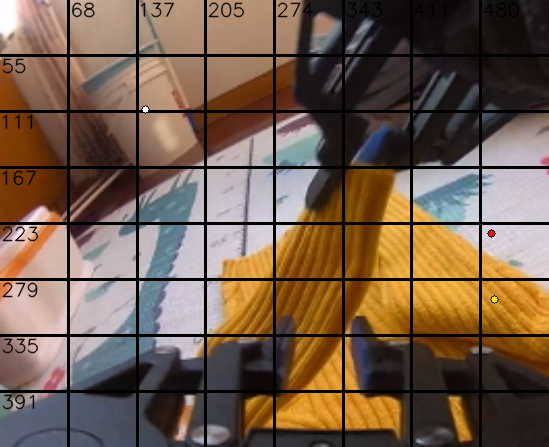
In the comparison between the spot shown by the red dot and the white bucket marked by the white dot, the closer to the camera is the spot shown by the red dot.
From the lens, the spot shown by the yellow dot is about 0.21 meters away.
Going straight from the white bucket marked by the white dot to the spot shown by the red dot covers 1.25 meters.
